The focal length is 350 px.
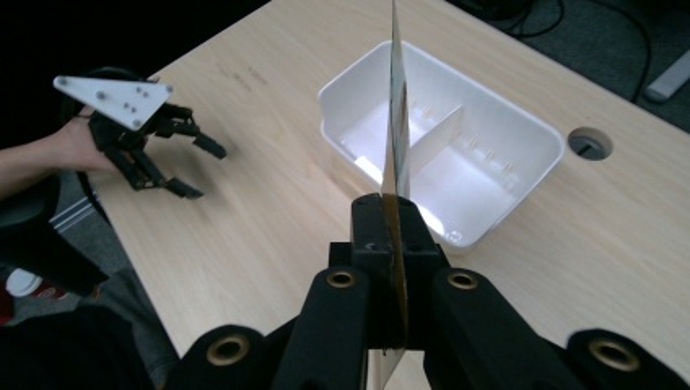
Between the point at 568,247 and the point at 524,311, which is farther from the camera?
the point at 568,247

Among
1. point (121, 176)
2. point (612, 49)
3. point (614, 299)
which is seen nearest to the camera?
point (614, 299)

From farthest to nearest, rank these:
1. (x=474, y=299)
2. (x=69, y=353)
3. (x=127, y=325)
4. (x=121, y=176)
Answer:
(x=121, y=176)
(x=127, y=325)
(x=69, y=353)
(x=474, y=299)

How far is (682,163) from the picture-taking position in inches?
15.71

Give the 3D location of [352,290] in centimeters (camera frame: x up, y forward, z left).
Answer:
(-1.8, 6.8, -0.2)

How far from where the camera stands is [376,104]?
0.484 m

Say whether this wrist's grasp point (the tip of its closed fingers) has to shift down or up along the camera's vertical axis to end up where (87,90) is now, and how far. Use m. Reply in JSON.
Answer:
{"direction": "up", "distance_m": 0.105}

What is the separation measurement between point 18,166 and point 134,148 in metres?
0.156

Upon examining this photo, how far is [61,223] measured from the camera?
126.7cm

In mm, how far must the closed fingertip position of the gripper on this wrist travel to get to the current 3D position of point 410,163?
303

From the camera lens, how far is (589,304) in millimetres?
346

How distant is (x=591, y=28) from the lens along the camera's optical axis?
1402 mm

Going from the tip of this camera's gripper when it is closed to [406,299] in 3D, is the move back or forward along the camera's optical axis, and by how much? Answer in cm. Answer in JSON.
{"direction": "back", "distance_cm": 3.9}

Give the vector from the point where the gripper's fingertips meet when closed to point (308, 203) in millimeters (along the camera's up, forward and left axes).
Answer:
(-1, 325, 53)

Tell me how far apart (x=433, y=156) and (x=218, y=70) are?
373 millimetres

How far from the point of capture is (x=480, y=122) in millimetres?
400

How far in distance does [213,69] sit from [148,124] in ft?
0.707

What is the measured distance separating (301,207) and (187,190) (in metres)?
0.133

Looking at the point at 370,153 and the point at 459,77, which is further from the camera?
the point at 370,153

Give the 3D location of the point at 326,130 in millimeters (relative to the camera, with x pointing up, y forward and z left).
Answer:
(80, 433, 21)

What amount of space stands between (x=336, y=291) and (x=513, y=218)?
38.0 centimetres

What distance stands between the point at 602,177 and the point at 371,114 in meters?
0.287

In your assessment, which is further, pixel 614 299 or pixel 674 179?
pixel 674 179

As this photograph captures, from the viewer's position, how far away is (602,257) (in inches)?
14.37

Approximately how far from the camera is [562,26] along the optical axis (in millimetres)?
1427

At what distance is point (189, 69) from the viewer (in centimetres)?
58.0

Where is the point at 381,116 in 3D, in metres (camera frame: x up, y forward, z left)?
(0.109, 0.482, -0.052)
